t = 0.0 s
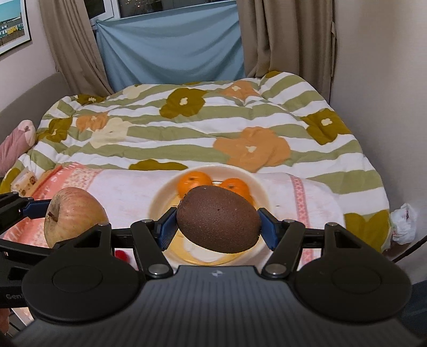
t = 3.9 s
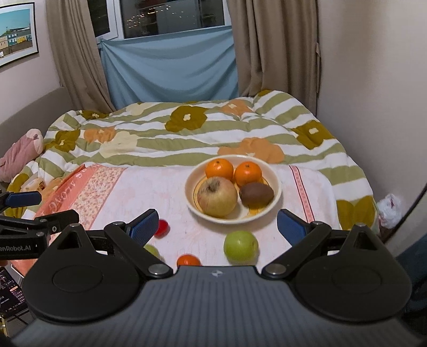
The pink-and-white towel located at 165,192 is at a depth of 44.0 centimeters.
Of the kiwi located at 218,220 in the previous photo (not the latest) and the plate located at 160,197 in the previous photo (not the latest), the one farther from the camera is the plate.
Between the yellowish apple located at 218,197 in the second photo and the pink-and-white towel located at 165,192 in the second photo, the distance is 16.1 centimeters.
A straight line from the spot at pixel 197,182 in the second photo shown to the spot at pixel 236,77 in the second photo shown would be 131.7 centimeters long.
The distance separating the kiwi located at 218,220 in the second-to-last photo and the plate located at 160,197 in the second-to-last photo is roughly 23.6 centimeters.
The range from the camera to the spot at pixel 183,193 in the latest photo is 38.4 centimeters.
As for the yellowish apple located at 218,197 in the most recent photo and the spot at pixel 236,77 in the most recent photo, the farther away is the spot at pixel 236,77 in the most recent photo.
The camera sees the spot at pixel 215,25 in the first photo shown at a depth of 115.4 centimeters.
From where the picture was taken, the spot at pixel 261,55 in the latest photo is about 112.5 centimeters away.
